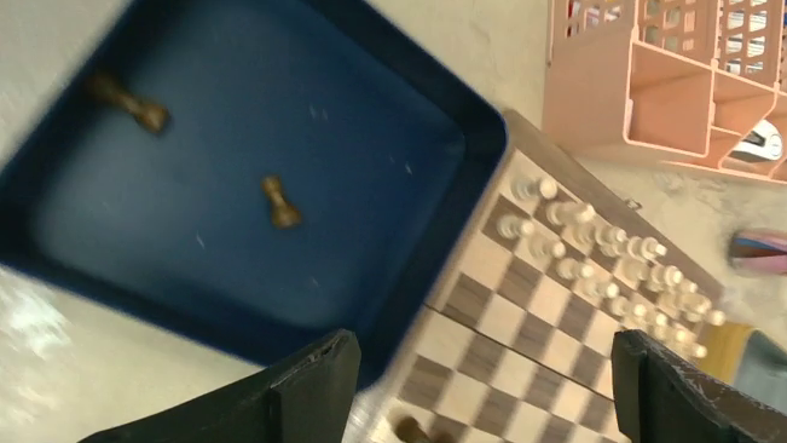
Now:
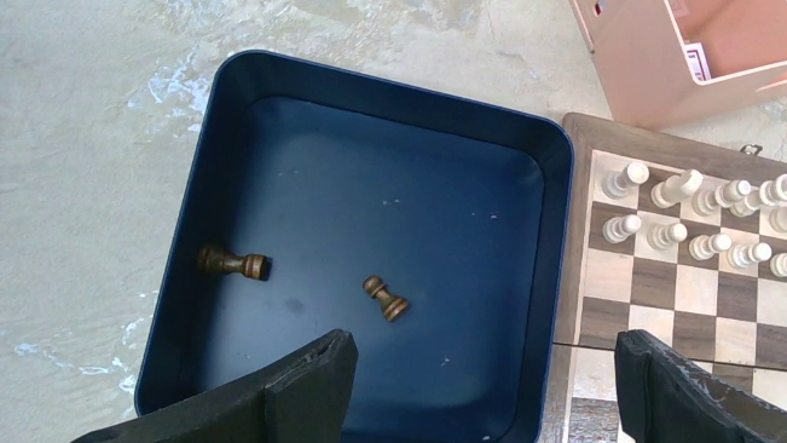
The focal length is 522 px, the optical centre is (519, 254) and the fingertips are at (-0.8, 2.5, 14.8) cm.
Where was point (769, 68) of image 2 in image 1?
[676, 152]
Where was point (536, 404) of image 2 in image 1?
[387, 350]
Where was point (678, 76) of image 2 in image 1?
[612, 126]
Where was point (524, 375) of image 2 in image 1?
[382, 321]
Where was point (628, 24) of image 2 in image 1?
[590, 61]
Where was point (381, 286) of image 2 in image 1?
[280, 191]
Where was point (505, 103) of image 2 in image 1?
[463, 75]
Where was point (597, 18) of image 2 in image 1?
[566, 39]
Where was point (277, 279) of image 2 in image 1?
[171, 140]
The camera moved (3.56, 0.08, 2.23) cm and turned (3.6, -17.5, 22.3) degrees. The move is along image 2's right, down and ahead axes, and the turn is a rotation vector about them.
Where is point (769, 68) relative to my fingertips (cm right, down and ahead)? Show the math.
Same point in image 1: (676, 152)
Lens distortion: small
With the camera's turn undone = (676, 152) rotated by (-3.6, 17.5, -22.3) degrees = (811, 82)
Parallax in x = 811 − 769 = 42 px
Pixels from centre = 811 − 519 = 292 px
Depth = (focal length × move right − pixels from centre × move ahead) ÷ parallax = (522 × 3.56 − 292 × 2.23) ÷ 42 = (1858.32 − 651.16) ÷ 42 = 1207.16 ÷ 42 = 28.7 cm
Right of the camera ≈ 14.0 cm
Down from the camera ≈ -10.4 cm
Offset = (right, down, depth) − fingertips = (14.0, -10.4, 28.7) − (-0.8, 2.5, 14.8) = (14.8, -12.9, 13.9) cm
Between the fingers? no
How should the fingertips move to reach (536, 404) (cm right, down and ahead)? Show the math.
Same point in image 1: (387, 350)
Lens distortion: small
With the camera's turn undone = (387, 350) rotated by (-3.6, 17.5, -22.3) degrees = (597, 394)
Parallax in x = 597 − 536 = 61 px
Pixels from centre = 597 − 519 = 78 px
Depth = (focal length × move right − pixels from centre × move ahead) ÷ parallax = (522 × 3.56 − 78 × 2.23) ÷ 61 = (1858.32 − 173.94) ÷ 61 = 1684.38 ÷ 61 = 27.6 cm
Right of the camera = (x − centre x) × depth ÷ focal length = (536 − 519) × 27.6 ÷ 522 = 0.9 cm
Down from the camera = (y − centre y) × depth ÷ focal length = (404 − 254) × 27.6 ÷ 522 = 7.9 cm
Offset = (right, down, depth) − fingertips = (0.9, 7.9, 27.6) − (-0.8, 2.5, 14.8) = (1.7, 5.4, 12.8) cm
Between the fingers? no
